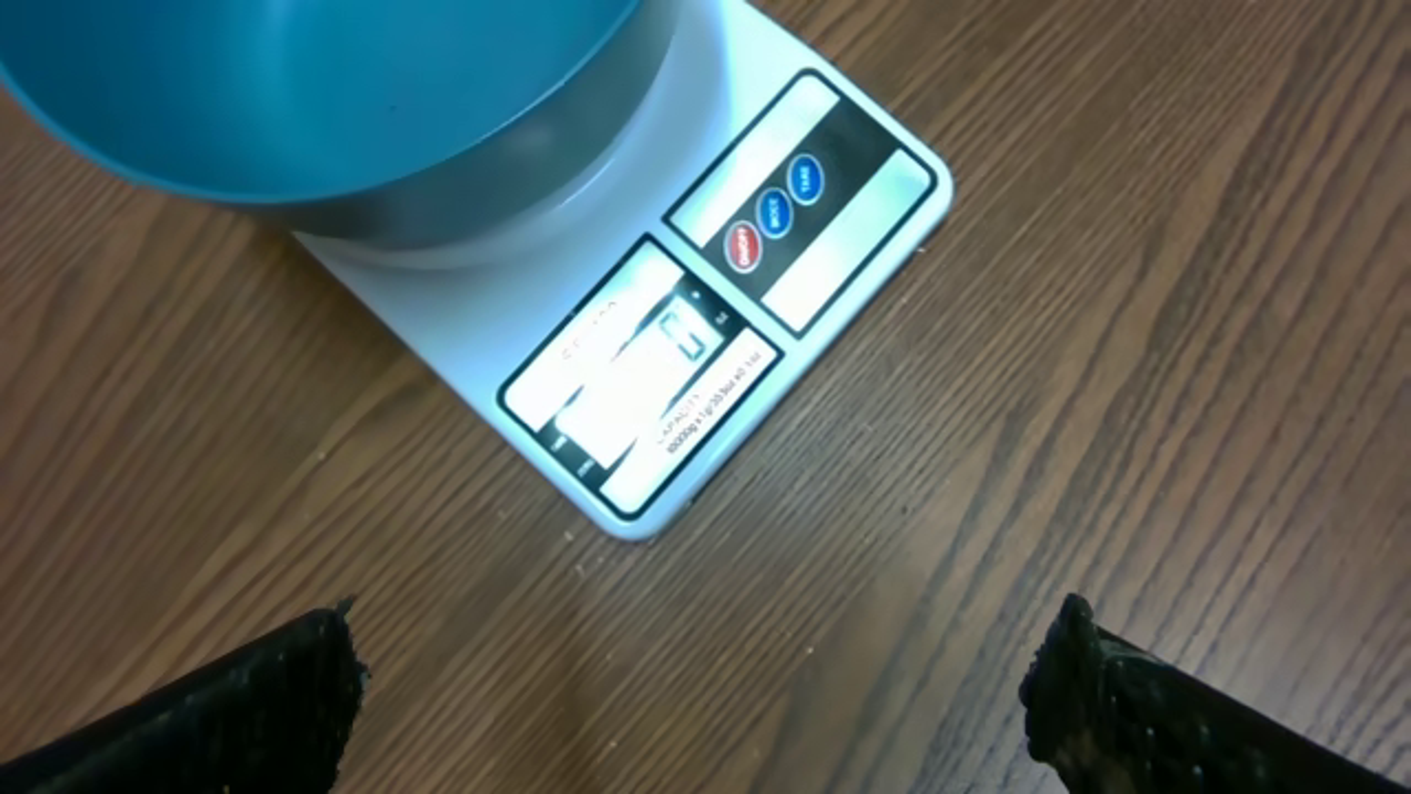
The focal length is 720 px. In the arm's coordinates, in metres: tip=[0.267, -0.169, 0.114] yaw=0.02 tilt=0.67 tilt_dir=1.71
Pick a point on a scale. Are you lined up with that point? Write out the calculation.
Scale: at (625, 323)
Where the gripper would land if lowered straight down: (742, 597)
Gap right in the picture ≈ -0.032 m
Gap up in the picture ≈ 0.080 m
Picture right, in the arm's axes = (cos(yaw), sin(yaw)) = (cos(0.02), sin(0.02)) = (1.000, 0.020)
Picture up, in the arm's axes = (-sin(yaw), cos(yaw)) = (-0.020, 1.000)
Move = gap right × picture right + gap up × picture up = -0.032 × (1.000, 0.020) + 0.080 × (-0.020, 1.000) = (-0.034, 0.079) m
Goal = tip + move = (0.267, -0.169) + (-0.034, 0.079) = (0.233, -0.090) m
Distance to move = √((-0.034)² + 0.079²) = 0.086 m
Lined up (within 0.02 m)? 0.086 ≥ 0.02, so no
